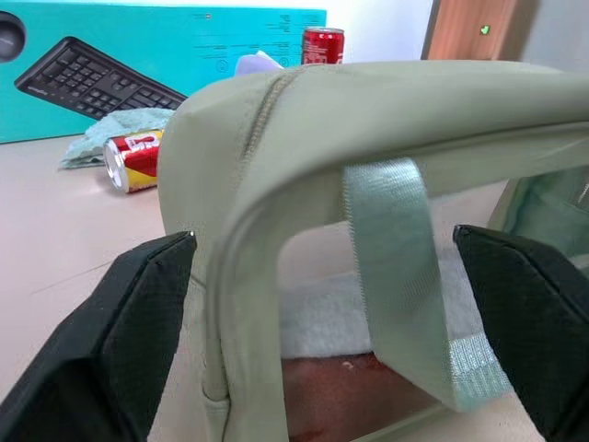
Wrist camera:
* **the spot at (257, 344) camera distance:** 11 cm
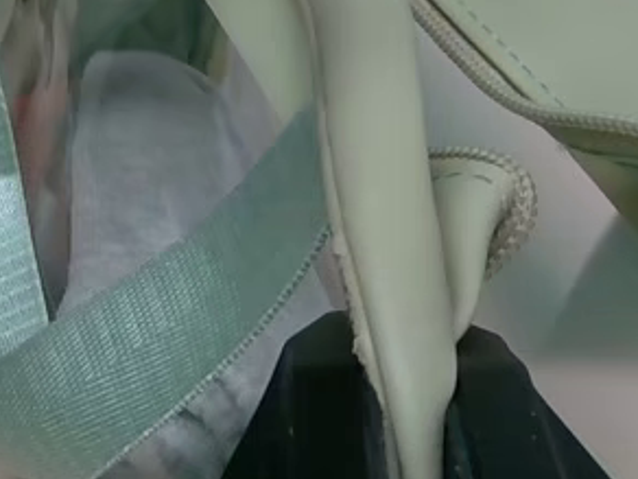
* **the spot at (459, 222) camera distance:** 9 cm
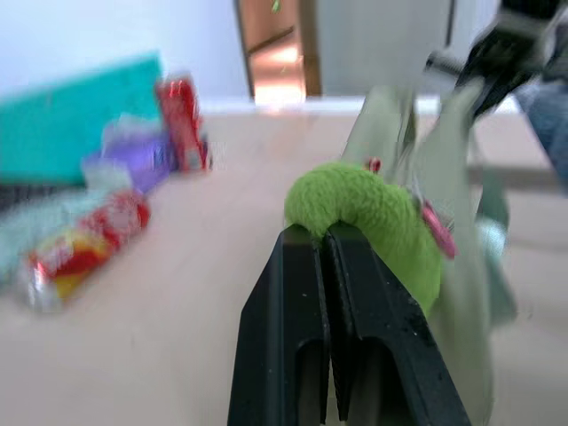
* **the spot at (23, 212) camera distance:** 43 cm
